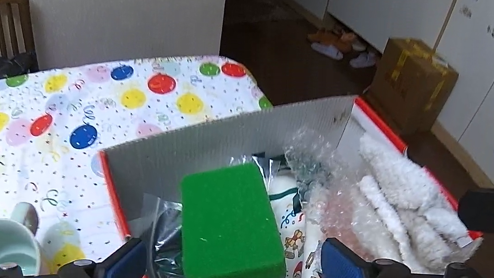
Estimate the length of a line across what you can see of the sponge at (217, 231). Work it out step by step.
Real size ≈ 6.8 cm
Edges: (182, 238), (275, 220)
Apparent size = sqrt((275 - 182)^2 + (238 - 220)^2) = 95 px
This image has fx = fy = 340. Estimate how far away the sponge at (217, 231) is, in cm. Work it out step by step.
Distance = focal length * real size / apparent size = 340 * 6.8 / 95 = 24.3 cm
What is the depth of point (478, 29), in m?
1.307
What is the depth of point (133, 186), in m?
0.305
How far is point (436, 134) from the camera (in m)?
1.721
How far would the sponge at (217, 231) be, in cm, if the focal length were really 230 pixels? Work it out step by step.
Distance = focal length * real size / apparent size = 230 * 6.8 / 95 = 16.5 cm
